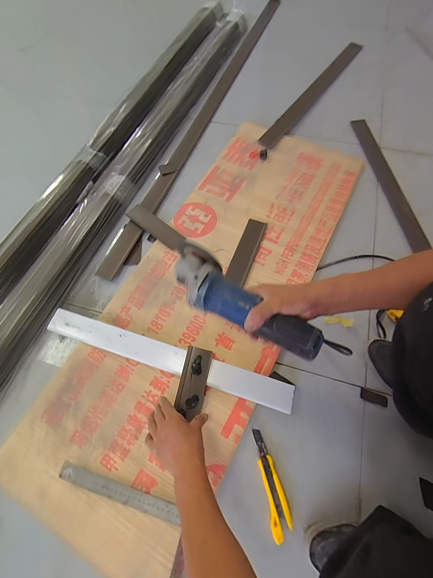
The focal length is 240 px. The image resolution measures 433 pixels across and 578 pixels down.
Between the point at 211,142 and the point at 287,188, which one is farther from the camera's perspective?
the point at 211,142

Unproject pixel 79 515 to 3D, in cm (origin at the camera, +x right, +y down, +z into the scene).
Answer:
(-26.8, 44.3, 46.3)

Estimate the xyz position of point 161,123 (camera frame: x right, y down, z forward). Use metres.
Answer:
(-0.292, -0.872, 1.309)

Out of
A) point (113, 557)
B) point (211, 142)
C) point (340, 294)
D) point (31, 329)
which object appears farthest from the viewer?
point (211, 142)

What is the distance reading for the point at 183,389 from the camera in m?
0.54

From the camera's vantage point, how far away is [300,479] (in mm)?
492

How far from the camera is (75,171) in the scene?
81.5 cm

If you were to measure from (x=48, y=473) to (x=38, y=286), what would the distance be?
1.477ft

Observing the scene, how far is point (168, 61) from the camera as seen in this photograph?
108.4 cm

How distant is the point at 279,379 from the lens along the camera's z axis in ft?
1.77

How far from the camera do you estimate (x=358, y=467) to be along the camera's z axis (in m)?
0.49

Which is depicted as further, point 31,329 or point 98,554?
point 31,329

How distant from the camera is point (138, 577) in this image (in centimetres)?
42.5

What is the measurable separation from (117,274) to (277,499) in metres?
0.65

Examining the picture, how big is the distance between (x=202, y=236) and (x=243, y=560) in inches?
25.61

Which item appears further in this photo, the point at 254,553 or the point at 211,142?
the point at 211,142

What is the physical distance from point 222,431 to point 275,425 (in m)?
0.12

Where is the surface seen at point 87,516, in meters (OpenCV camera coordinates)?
(-0.253, 0.444, 0.463)

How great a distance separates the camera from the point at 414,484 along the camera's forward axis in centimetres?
47.2

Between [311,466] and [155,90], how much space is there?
155.8cm

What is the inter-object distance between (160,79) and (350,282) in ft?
4.29

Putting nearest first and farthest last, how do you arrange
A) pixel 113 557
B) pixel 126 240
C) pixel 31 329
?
1. pixel 113 557
2. pixel 31 329
3. pixel 126 240

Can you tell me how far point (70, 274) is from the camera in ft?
2.28
